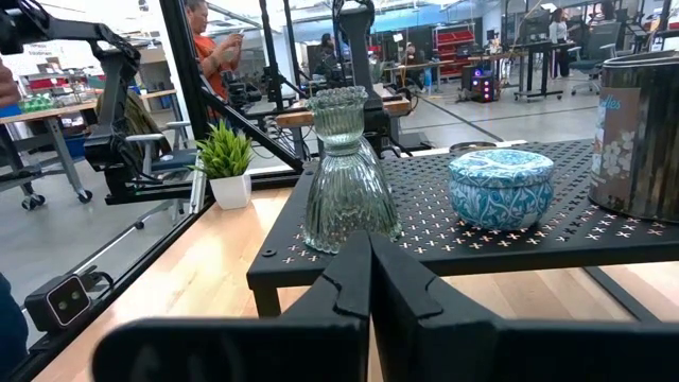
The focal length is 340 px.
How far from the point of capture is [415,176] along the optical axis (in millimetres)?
317

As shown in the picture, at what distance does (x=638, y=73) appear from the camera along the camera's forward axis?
0.593 feet

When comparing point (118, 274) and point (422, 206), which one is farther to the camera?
point (118, 274)

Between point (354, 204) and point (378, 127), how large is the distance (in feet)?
1.767

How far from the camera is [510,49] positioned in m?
3.674

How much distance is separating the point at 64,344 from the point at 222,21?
342.0 cm

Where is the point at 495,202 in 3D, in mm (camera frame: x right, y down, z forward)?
(90, 6, 195)

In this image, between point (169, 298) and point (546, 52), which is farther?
point (546, 52)

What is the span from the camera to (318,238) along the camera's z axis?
0.706 ft

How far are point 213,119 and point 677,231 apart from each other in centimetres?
73.9

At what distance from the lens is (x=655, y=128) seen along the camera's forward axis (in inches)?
7.15

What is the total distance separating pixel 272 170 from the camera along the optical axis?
0.812 meters

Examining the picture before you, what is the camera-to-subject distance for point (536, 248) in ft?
0.607

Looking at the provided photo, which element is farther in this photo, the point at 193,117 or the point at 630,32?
the point at 630,32

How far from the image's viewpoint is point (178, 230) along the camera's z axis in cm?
59.3

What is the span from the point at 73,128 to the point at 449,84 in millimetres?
3974

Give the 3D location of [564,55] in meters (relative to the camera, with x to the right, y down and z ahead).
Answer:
(2.451, -1.476, 3.689)
